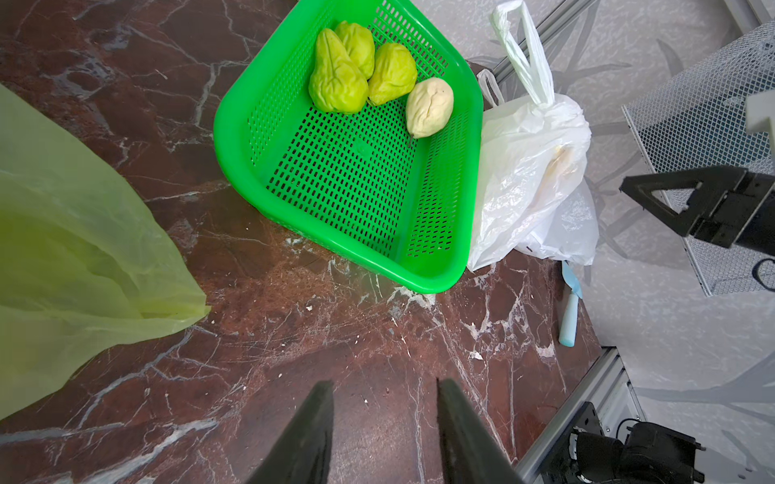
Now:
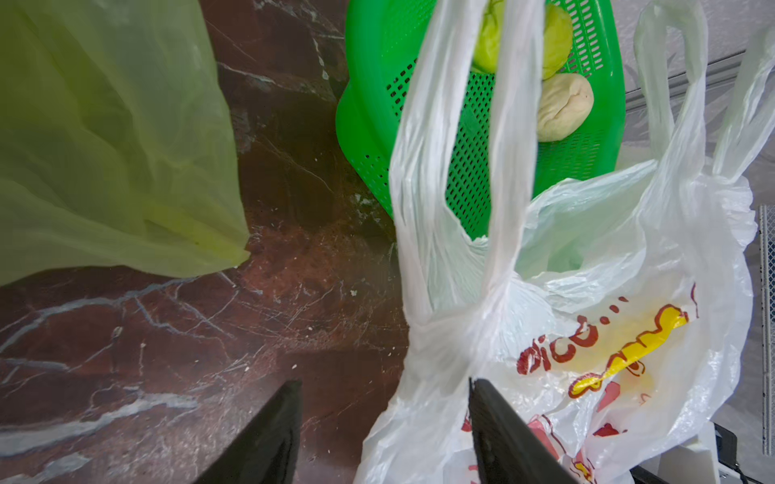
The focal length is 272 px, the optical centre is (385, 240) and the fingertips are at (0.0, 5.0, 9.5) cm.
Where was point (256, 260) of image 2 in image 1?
[227, 313]
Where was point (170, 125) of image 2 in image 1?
[133, 254]
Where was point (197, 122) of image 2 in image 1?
[148, 245]
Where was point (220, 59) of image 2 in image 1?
[158, 195]
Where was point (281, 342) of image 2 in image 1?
[264, 362]
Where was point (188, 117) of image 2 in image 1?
[143, 245]
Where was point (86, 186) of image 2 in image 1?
[101, 304]
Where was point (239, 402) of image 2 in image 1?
[246, 412]
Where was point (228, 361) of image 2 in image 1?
[229, 387]
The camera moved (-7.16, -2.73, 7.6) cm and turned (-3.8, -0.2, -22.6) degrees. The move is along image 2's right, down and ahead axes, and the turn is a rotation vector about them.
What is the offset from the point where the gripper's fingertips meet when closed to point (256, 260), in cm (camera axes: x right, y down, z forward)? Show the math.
Same point in image 1: (227, 313)
Lens distortion: small
Corrected for the turn = (227, 313) rotated by (3.8, 0.2, 22.6) degrees = (217, 229)
Shift in x = 217 - 256 = -39 px
Pixels from centre = 217 - 385 = -168 px
Depth = (focal length * move right - pixels from centre * move ahead) / shift = (272 * (-7.16) - (-168) * 7.6) / (-39) = (-1947.52 - (-1276.8)) / (-39) = -670.72 / (-39) = 17.2 cm
Right of the camera = (x - centre x) * depth / focal length = (256 - 385) * 17.2 / 272 = -8.2 cm
Down from the camera = (y - centre y) * depth / focal length = (260 - 240) * 17.2 / 272 = 1.3 cm
From the fingertips = (right, down, depth) - fingertips = (-8.2, 1.3, 17.2) - (0.0, 5.0, 9.5) = (-8.2, -3.7, 7.7) cm
If I closed now, would that point be between the fingertips? no
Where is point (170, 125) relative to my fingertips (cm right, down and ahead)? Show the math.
Same point in image 1: (133, 254)
Lens distortion: small, but non-square pixels can throw off triangulation
Depth by eye ~ 9.2 cm
Right of the camera ~ -7.3 cm
Down from the camera ~ -3.7 cm
From the fingertips = (right, down, depth) - fingertips = (-7.3, -3.7, 9.2) - (0.0, 5.0, 9.5) = (-7.3, -8.7, -0.3) cm
If I closed now, would that point be between the fingertips? no
